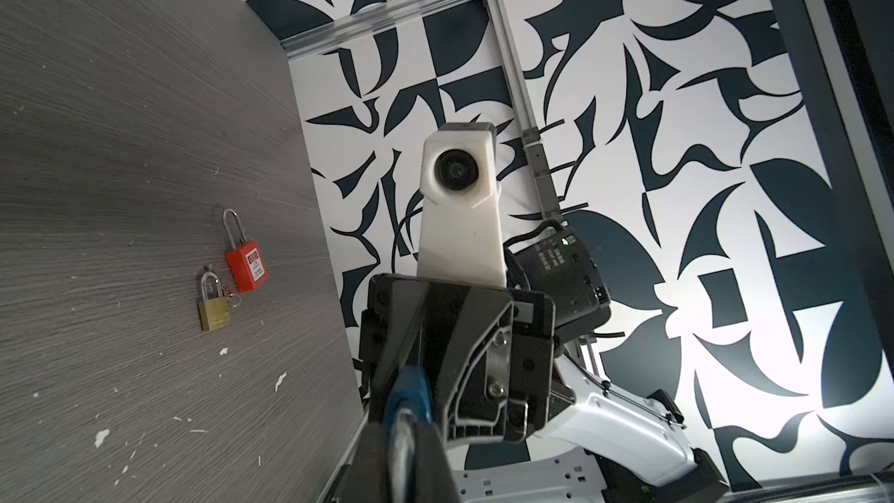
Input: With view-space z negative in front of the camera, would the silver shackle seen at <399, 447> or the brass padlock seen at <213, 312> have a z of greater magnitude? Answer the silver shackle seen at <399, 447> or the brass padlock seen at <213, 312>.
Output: The brass padlock.
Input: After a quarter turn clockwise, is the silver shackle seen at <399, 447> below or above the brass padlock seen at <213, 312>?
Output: Below.
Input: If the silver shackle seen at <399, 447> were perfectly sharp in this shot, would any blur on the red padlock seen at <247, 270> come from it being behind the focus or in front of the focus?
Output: Behind the focus.
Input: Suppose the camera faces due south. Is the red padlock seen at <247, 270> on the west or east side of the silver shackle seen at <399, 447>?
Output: East.
